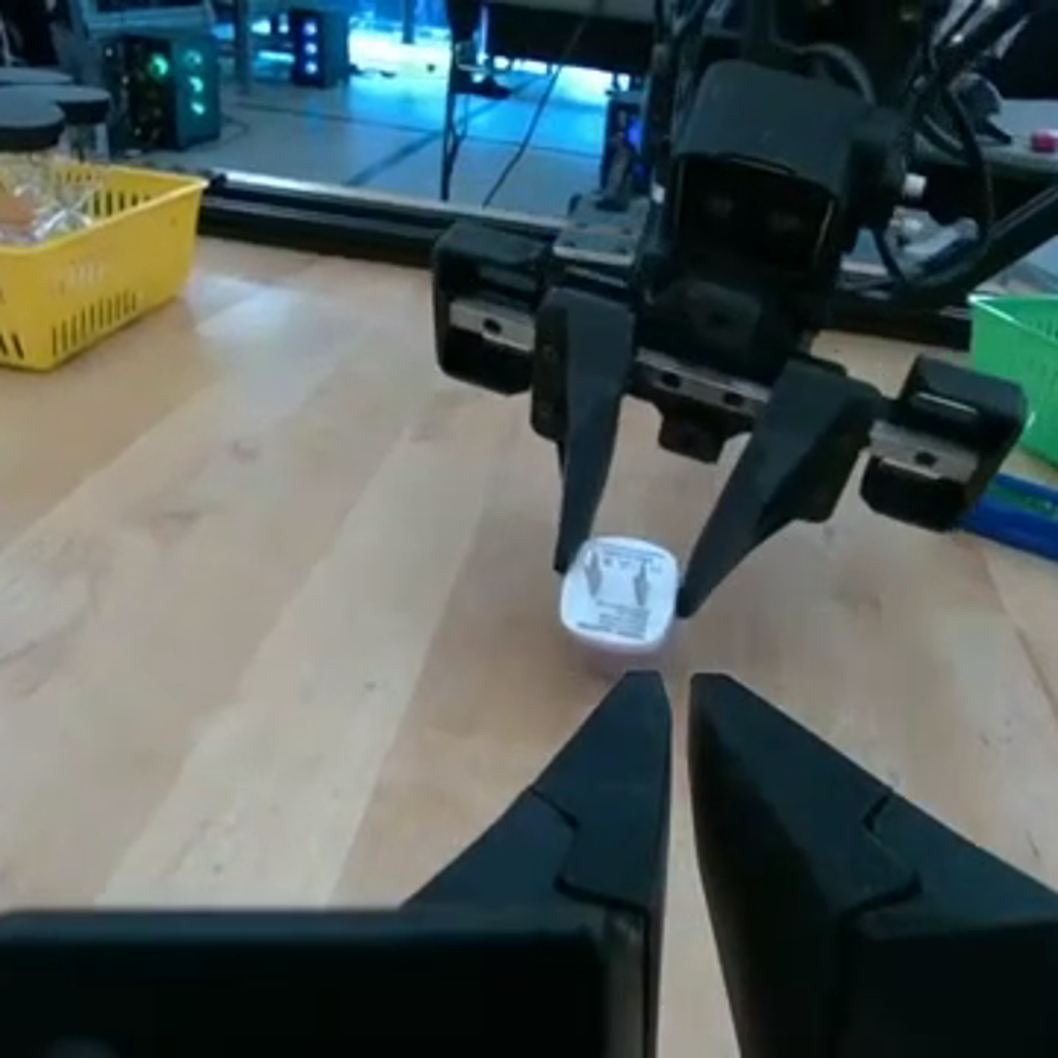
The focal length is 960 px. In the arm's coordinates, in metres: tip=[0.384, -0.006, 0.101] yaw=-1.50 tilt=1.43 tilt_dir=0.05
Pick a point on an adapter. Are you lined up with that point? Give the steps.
Adapter: pixel (618, 586)
Going straight down, the gripper lands: below the picture
Error right in the picture: about 0.005 m
Error up in the picture: about 0.126 m
Picture right, in the arm's axes = (cos(yaw), sin(yaw)) = (cos(-1.50), sin(-1.50)) = (0.071, -0.997)
Picture up, in the arm's axes = (-sin(yaw), cos(yaw)) = (0.997, 0.071)
Move = error right * picture right + error up * picture up = 0.005 * (0.071, -0.997) + 0.126 * (0.997, 0.071) = (0.126, 0.004) m
Goal = tip + move = (0.384, -0.006) + (0.126, 0.004) = (0.510, -0.002) m
Length of the move = sqrt(0.126^2 + 0.004^2) = 0.126 m
Lined up (within 0.02 m)? 0.126 >= 0.02, so no
